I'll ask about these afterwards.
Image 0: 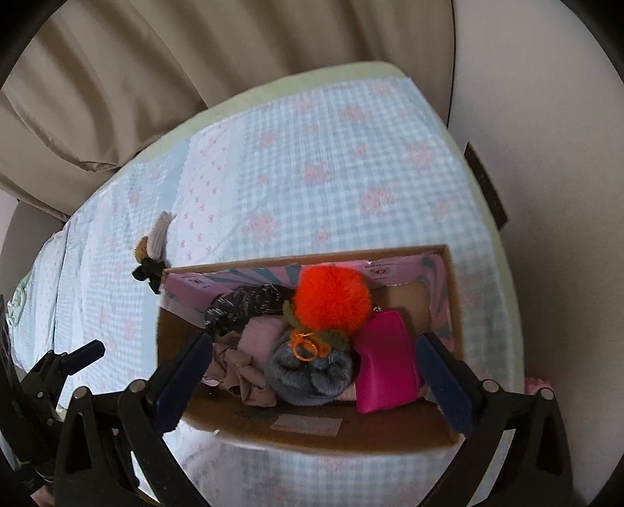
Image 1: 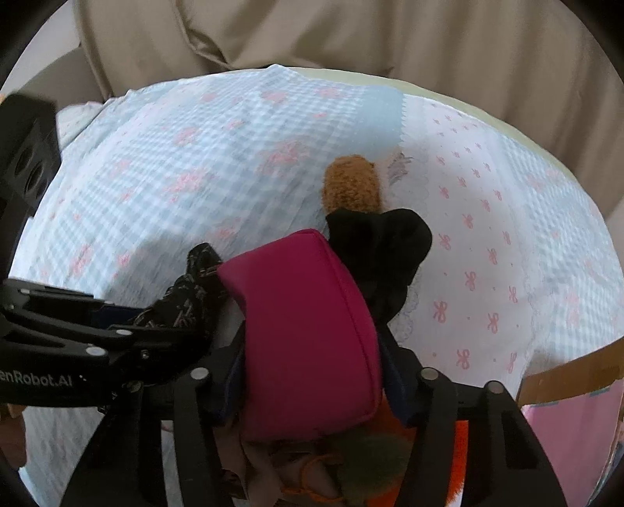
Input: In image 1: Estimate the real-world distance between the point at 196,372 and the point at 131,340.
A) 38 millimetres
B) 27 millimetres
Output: A
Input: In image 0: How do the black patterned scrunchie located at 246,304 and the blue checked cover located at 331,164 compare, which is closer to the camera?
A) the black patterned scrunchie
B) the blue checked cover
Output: A
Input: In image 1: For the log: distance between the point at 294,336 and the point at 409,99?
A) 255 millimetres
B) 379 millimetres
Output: B
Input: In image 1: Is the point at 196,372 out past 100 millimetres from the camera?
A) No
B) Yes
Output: A
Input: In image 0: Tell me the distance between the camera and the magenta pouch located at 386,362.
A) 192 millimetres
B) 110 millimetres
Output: A
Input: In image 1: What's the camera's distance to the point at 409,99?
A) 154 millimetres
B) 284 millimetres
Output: B
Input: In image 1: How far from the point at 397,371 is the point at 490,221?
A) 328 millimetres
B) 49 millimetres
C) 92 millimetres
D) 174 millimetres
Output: D
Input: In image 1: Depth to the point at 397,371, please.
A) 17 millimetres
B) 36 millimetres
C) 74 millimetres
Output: C
